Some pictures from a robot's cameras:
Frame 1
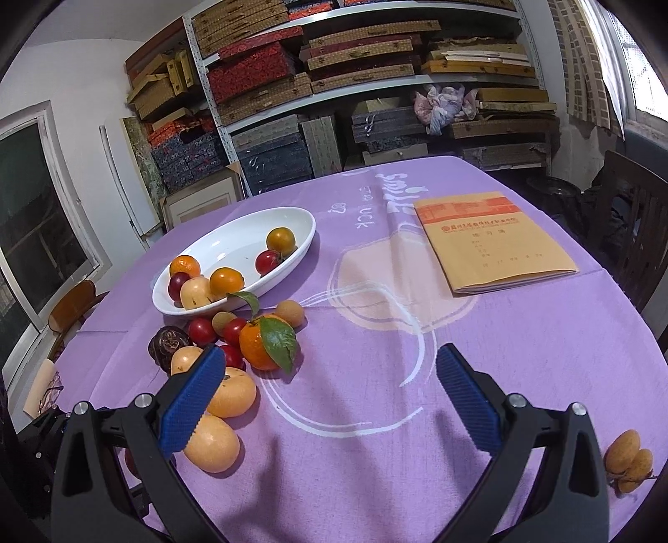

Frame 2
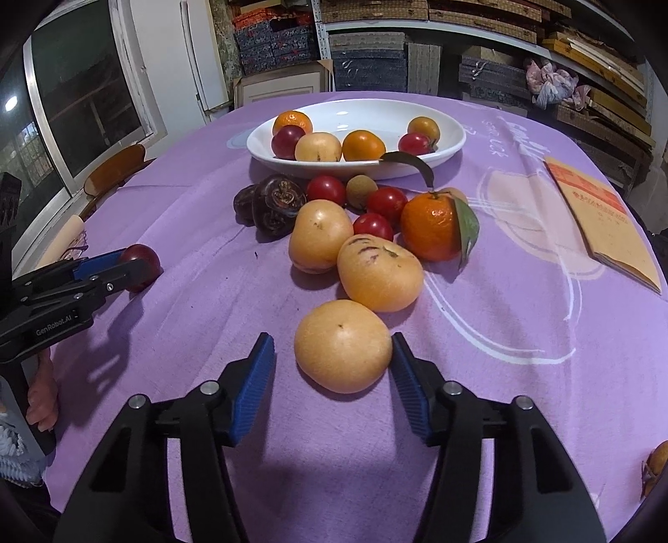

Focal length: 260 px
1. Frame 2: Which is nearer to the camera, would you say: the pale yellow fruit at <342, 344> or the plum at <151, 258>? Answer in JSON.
{"value": "pale yellow fruit"}
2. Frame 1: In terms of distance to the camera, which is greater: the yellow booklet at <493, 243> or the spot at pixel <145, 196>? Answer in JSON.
{"value": "spot at pixel <145, 196>"}
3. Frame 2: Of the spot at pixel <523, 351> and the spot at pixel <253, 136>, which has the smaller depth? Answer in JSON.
{"value": "spot at pixel <523, 351>"}
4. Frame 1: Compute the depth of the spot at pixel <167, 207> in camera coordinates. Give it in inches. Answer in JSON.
{"value_in": 54.7}
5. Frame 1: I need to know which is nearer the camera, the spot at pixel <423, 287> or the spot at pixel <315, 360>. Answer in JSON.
{"value": "spot at pixel <315, 360>"}
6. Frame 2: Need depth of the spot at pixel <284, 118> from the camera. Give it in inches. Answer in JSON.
{"value_in": 10.0}
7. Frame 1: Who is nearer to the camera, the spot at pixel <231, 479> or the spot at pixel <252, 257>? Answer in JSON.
{"value": "spot at pixel <231, 479>"}
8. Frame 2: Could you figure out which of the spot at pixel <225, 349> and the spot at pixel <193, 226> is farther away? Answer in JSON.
{"value": "spot at pixel <193, 226>"}
